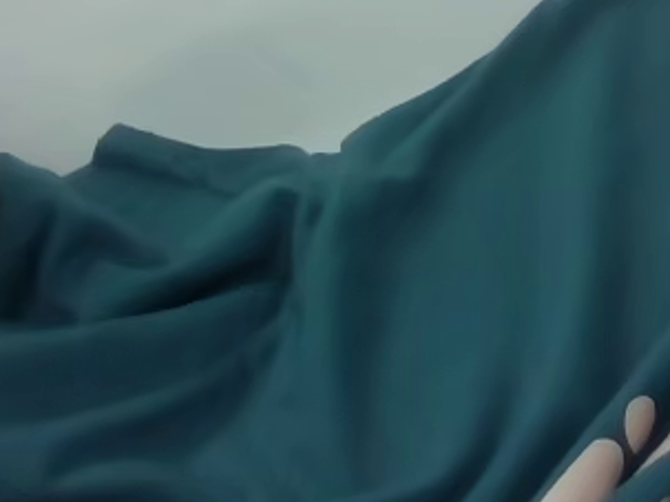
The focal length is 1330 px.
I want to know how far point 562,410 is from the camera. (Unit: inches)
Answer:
The camera is 12.8 in from point 562,410.
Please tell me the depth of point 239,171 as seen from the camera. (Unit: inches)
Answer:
I'd estimate 16.8 in.
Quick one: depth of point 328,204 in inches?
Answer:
Roughly 15.5 in.
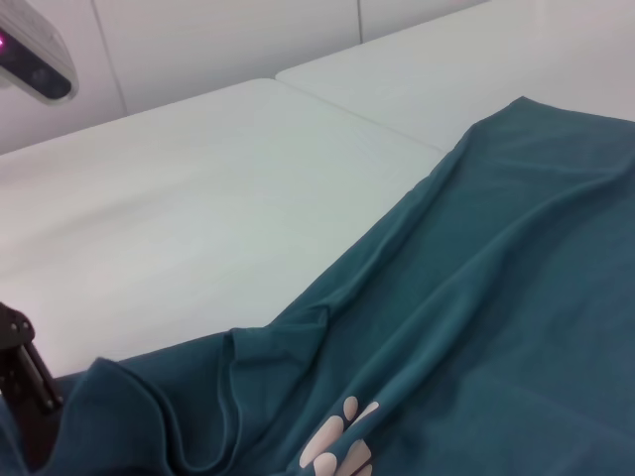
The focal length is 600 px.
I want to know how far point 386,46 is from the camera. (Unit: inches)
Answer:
The camera is 37.4 in from point 386,46.
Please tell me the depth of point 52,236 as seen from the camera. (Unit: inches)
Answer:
I'd estimate 22.1 in.
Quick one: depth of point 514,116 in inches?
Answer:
Roughly 25.8 in.
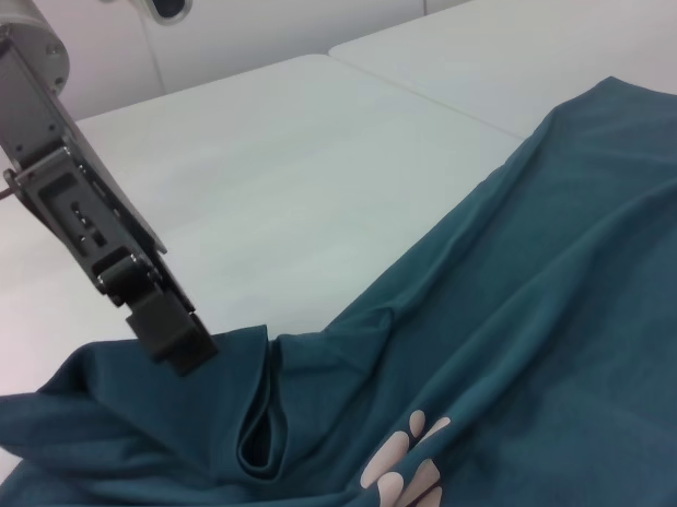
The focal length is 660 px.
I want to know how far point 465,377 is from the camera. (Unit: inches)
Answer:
The camera is 13.4 in from point 465,377.
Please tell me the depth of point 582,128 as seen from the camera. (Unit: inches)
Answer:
I'd estimate 23.2 in.
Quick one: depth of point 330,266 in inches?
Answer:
Roughly 18.5 in.
